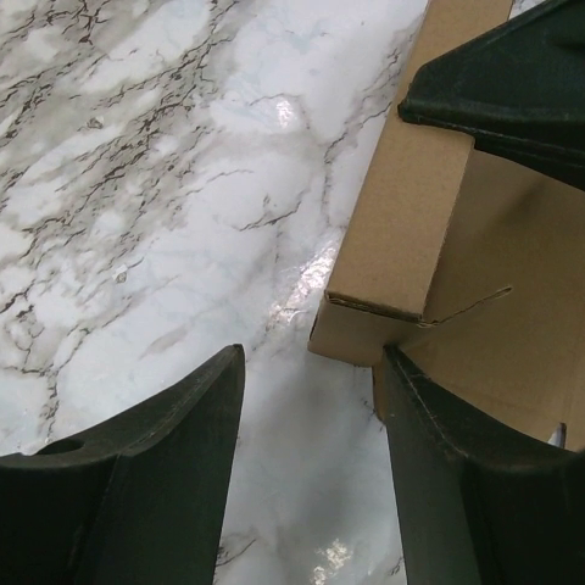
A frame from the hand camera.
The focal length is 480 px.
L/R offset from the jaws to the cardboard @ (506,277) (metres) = 0.082 right
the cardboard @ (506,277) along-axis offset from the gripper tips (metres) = 0.058
